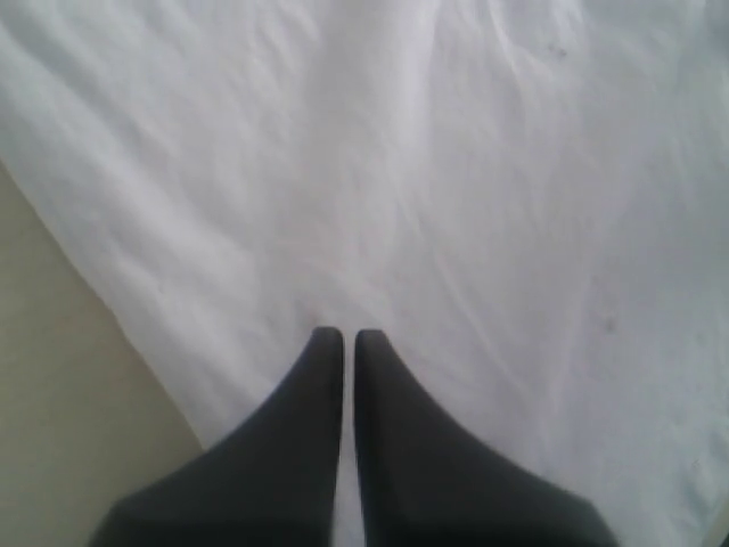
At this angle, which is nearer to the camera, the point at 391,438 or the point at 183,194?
the point at 391,438

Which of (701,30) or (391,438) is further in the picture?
(701,30)

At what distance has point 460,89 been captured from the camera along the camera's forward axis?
0.658ft

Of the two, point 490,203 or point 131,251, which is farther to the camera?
point 490,203

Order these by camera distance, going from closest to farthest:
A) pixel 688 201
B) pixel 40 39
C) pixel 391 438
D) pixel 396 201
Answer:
pixel 391 438, pixel 40 39, pixel 396 201, pixel 688 201

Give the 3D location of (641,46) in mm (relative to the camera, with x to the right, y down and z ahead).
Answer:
(125, -90, 253)

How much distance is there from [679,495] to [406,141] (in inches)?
7.58

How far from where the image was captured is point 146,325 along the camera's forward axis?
5.63 inches

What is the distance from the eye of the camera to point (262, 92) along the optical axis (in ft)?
0.542

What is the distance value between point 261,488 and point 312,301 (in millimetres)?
102

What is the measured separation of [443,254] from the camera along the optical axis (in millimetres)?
192

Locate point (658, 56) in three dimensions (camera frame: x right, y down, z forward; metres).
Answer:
(0.136, -0.088, 0.259)

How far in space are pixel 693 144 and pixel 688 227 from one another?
0.135 feet

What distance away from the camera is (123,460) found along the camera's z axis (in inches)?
5.40

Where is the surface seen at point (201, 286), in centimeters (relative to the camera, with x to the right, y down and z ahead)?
(-4.3, 1.0, 15.0)

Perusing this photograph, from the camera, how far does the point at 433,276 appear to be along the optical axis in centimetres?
19.0

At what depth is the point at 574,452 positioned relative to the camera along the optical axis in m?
0.215

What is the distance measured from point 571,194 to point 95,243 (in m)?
0.172

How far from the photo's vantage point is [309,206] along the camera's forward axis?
0.169 metres

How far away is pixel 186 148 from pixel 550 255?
138 mm

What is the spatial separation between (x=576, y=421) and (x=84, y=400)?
0.564ft

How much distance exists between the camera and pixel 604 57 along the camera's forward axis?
240 mm

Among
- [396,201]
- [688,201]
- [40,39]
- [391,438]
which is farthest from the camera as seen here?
[688,201]
